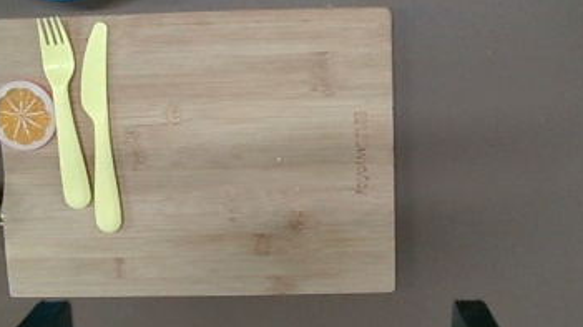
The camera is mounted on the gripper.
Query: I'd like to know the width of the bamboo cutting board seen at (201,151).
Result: 12.8 inches.
